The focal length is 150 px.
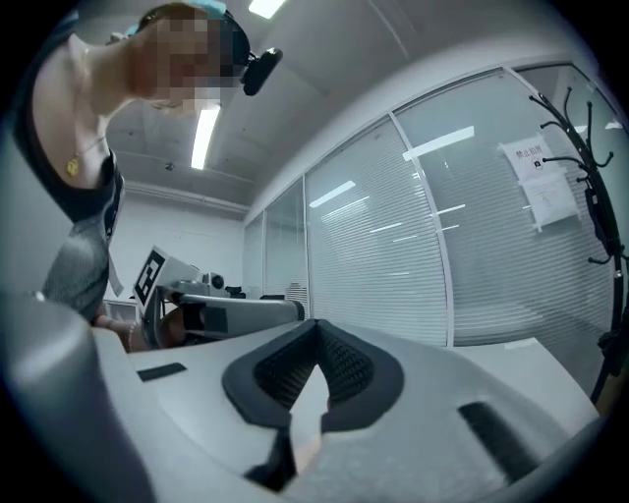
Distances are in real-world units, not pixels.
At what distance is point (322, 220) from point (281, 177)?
45.64 inches

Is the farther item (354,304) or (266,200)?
(266,200)

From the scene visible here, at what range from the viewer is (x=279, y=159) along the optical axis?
2127 millimetres

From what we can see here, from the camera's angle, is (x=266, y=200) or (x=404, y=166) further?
(x=266, y=200)

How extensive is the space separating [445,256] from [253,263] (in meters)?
2.502

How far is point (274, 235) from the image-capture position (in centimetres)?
194.4

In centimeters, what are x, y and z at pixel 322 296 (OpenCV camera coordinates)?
(6.3, 41.4, 119.6)

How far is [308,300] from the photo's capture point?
1293 mm

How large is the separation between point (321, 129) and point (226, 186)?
2.417 meters

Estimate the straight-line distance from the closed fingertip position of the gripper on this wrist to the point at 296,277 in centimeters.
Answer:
141.0

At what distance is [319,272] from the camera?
4.118 ft

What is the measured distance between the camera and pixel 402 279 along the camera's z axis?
0.771m

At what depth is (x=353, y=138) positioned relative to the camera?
1.112 m

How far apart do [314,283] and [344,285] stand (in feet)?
1.037

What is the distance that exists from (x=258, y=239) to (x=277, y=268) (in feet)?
2.650

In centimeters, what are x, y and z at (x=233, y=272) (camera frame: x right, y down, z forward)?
(-164.1, 52.3, 273.0)

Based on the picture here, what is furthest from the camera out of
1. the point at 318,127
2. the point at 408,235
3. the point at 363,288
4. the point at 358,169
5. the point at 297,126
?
the point at 297,126

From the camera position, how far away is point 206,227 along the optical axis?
265.0cm

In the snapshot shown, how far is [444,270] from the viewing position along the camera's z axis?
59.3 centimetres

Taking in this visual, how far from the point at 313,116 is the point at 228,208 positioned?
2.284m

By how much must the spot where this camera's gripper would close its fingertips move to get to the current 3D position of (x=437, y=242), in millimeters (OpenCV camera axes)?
(649, -76, 541)

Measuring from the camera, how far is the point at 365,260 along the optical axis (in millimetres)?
963

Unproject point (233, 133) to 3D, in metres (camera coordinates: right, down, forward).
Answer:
(-1.386, -1.925, 1.957)

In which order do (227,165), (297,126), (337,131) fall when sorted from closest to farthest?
1. (337,131)
2. (297,126)
3. (227,165)

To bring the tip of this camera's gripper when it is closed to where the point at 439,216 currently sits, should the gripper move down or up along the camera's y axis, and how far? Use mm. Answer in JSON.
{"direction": "up", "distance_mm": 212}

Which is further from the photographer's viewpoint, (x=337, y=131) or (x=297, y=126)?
(x=297, y=126)

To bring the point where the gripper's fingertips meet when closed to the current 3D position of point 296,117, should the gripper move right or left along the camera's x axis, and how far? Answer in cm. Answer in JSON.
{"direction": "left", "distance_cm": 28.6}
